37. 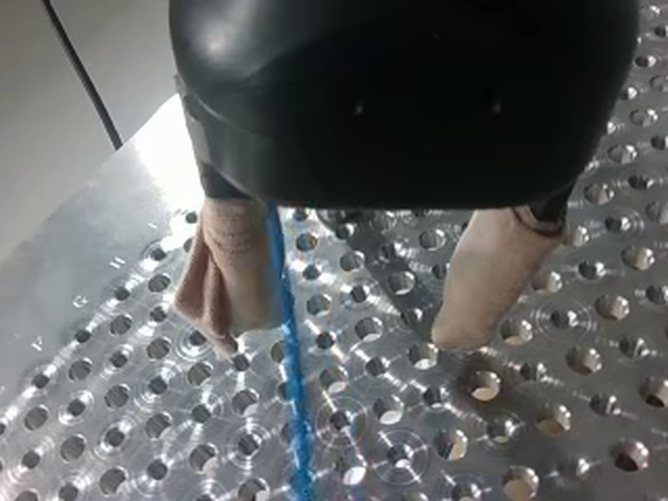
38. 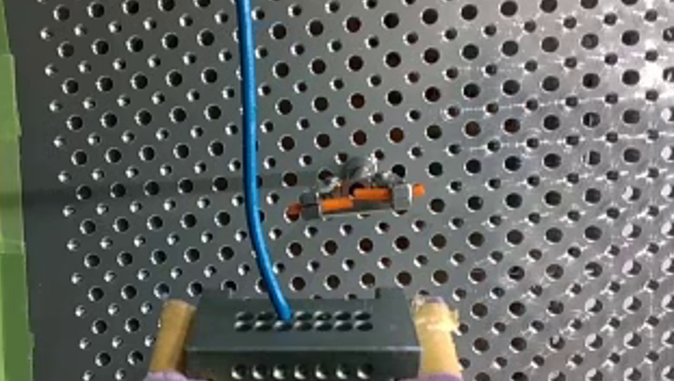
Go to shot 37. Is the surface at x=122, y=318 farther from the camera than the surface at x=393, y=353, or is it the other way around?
The surface at x=122, y=318.
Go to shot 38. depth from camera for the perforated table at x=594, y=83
About 34.0 cm.
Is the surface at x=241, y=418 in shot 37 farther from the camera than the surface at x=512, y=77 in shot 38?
No.
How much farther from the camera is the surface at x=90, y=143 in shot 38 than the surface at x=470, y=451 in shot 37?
18.5 cm.
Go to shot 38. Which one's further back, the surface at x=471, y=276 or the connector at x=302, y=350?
The surface at x=471, y=276.
